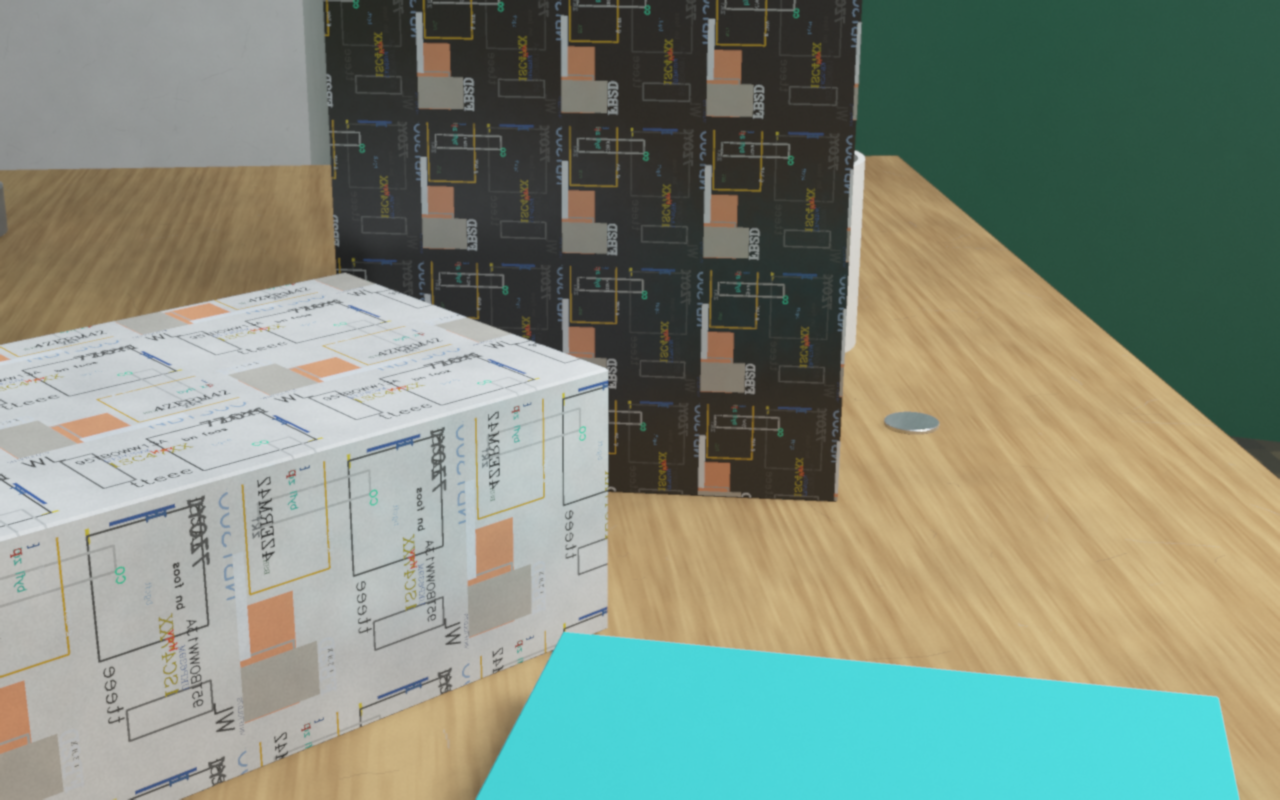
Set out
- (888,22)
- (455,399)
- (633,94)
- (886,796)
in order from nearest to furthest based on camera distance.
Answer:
(886,796) < (455,399) < (633,94) < (888,22)

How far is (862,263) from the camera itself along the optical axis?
3.460 feet

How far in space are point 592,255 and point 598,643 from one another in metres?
0.191

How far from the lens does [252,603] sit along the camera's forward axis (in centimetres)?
51.1

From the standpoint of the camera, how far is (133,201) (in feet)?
3.873

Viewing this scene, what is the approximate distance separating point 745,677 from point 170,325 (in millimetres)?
235

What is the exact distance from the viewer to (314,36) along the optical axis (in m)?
2.156

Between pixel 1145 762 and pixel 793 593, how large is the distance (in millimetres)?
174

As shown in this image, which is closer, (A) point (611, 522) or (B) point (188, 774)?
(B) point (188, 774)

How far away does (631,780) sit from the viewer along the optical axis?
0.480 m

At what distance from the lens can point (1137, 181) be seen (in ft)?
11.028

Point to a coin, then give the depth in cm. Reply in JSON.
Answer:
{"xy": [911, 423], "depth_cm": 79.9}

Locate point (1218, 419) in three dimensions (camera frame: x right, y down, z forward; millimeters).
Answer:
(1095, 37, 3453)

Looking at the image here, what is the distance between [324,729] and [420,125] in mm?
246

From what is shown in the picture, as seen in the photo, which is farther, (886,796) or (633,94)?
(633,94)

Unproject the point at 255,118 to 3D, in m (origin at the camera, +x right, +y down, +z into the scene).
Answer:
(-0.420, -0.307, 1.991)

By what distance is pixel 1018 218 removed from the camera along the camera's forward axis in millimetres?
3454

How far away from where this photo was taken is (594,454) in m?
0.588
